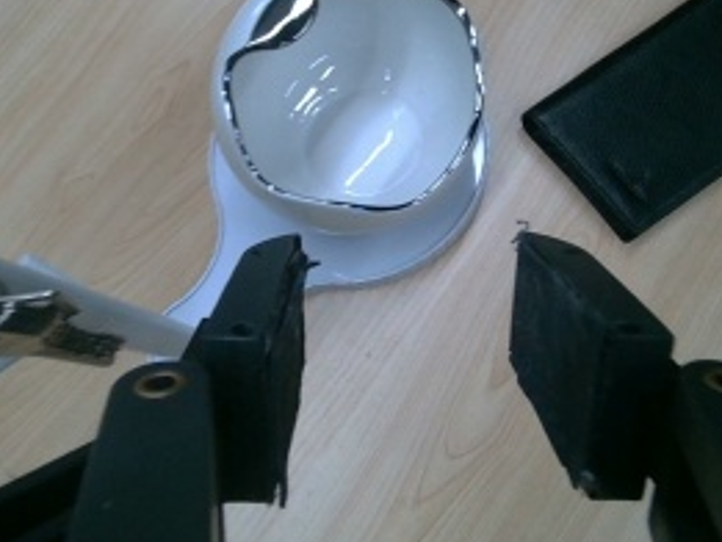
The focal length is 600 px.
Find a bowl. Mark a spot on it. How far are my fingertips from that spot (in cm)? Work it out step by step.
Where the fingertips would meet: at (400, 289), depth ≈ 11.4 cm
Bowl: at (347, 92), depth ≈ 35.9 cm
Ahead = object depth − fingertip depth = 35.9 − 11.4 = 24.5 cm
Right of the fingertips ≈ -1.1 cm
Down from the fingertips ≈ -10.1 cm
Distance = √(ahead² + right² + down²) = √(24.5² + (-1.1)² + (-10.1)²) = 26.5 cm
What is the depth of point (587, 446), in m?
0.077
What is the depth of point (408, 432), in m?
0.320
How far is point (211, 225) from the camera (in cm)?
36.9
